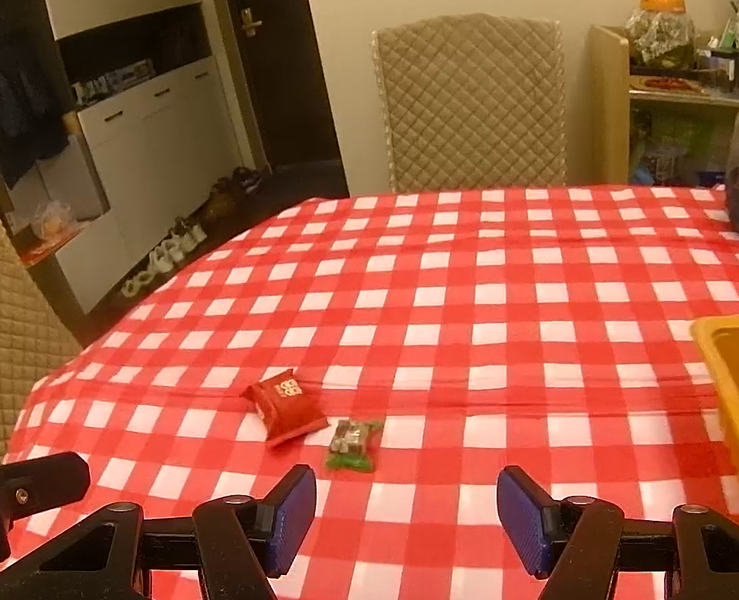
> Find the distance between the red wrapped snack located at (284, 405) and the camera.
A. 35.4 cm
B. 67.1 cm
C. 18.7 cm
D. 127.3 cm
A. 35.4 cm
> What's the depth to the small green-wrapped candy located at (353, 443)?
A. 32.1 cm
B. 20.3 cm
A. 32.1 cm
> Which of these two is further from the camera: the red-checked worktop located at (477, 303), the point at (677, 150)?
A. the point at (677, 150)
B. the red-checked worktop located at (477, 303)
A. the point at (677, 150)
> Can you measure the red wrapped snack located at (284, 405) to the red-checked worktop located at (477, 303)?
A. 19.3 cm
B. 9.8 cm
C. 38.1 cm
A. 19.3 cm
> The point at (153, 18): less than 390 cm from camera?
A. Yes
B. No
A. Yes
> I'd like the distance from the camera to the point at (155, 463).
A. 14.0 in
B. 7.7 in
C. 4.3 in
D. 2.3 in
A. 14.0 in
